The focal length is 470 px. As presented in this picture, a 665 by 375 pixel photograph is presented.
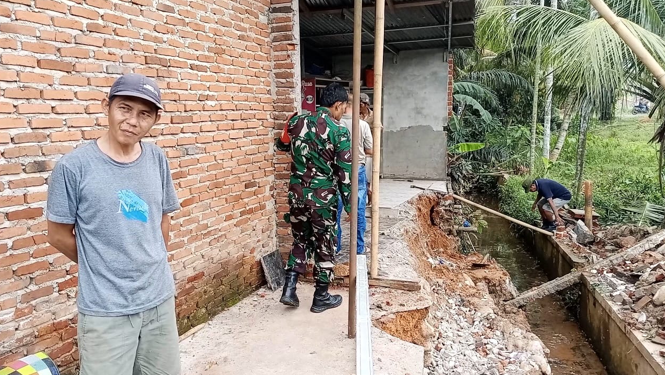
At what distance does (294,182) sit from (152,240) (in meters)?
1.93

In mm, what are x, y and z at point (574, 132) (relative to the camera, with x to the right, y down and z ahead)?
(9769, -2236, 18992)

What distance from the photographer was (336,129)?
371 centimetres

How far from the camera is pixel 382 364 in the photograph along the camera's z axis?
131 inches

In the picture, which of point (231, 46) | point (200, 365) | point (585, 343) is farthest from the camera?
point (585, 343)

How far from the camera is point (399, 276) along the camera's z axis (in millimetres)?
4976

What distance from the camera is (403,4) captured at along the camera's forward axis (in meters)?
6.79

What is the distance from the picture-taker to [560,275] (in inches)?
363

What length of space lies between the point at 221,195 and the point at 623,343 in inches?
213

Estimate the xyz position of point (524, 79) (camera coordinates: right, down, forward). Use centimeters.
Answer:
(677, -381, 1661)

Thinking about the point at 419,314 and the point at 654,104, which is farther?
the point at 654,104

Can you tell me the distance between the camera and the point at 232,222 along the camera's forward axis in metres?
4.25

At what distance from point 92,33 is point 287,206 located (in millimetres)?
2564

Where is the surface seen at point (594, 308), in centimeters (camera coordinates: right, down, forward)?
(405, 188, 729)

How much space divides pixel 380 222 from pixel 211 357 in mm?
4135

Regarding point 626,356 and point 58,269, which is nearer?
point 58,269

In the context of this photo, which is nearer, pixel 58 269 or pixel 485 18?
pixel 58 269

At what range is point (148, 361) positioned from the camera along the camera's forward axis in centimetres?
213

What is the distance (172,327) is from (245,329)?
1696mm

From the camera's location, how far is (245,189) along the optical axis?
4426 mm

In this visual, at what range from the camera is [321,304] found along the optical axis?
4.02m

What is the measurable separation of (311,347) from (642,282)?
17.9 ft

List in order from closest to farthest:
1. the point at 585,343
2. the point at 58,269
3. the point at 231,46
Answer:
the point at 58,269, the point at 231,46, the point at 585,343
